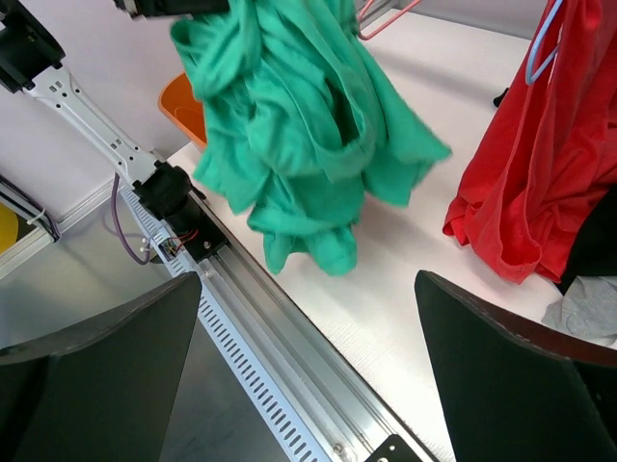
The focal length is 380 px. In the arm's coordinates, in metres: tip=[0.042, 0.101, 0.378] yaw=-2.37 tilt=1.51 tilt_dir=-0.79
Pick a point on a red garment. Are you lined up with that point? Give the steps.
Red garment: at (543, 166)
Spot straight below the gripper: (398, 429)
Offset right in the image ≈ 0.187 m
Offset up in the image ≈ 0.198 m
Image right, in the arm's axes = (cos(yaw), sin(yaw)) = (cos(-2.37), sin(-2.37)) = (-0.717, -0.697)
Image up, in the arm's axes = (-sin(yaw), cos(yaw)) = (0.697, -0.717)
Move = offset right × image right + offset up × image up = 0.187 × (-0.717, -0.697) + 0.198 × (0.697, -0.717) = (0.004, -0.272) m
Target = tip + move = (0.042, 0.101) + (0.004, -0.272) = (0.046, -0.171) m
Distance to move = √(0.004² + (-0.272)²) = 0.272 m
Lined up (within 0.02 m)? 0.272 ≥ 0.02, so no
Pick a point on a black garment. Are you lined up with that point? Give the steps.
Black garment: at (592, 257)
Spot straight below the gripper: (398, 429)
Offset right in the image ≈ 0.244 m
Offset up in the image ≈ 0.152 m
Image right, in the arm's axes = (cos(yaw), sin(yaw)) = (cos(-2.37), sin(-2.37)) = (-0.717, -0.697)
Image up, in the arm's axes = (-sin(yaw), cos(yaw)) = (0.697, -0.717)
Move = offset right × image right + offset up × image up = 0.244 × (-0.717, -0.697) + 0.152 × (0.697, -0.717) = (-0.069, -0.279) m
Target = tip + move = (0.042, 0.101) + (-0.069, -0.279) = (-0.027, -0.178) m
Distance to move = √((-0.069)² + (-0.279)²) = 0.287 m
Lined up (within 0.02 m)? 0.287 ≥ 0.02, so no
